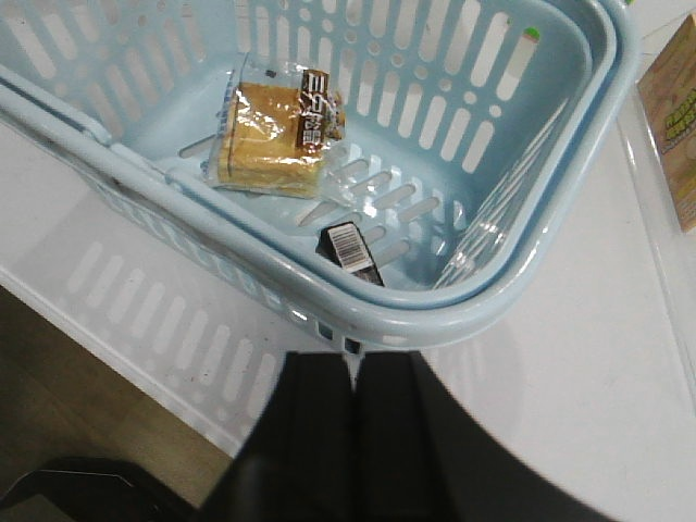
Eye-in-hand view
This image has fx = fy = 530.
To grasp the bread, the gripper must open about 84 mm.
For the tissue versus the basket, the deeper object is the tissue.
